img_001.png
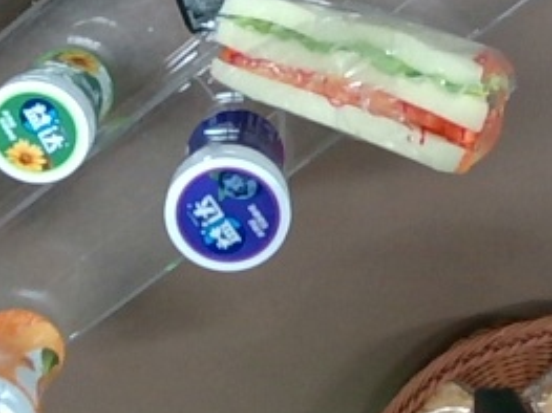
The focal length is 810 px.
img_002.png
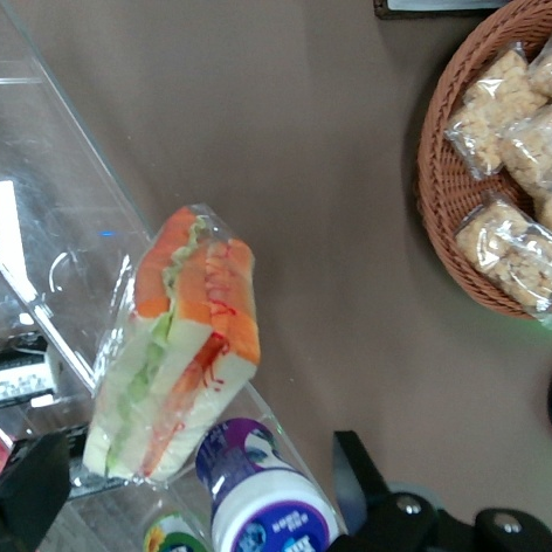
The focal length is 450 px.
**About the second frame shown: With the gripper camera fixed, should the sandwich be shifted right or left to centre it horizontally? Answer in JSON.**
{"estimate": "right"}

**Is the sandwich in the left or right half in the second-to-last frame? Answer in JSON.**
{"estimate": "right"}

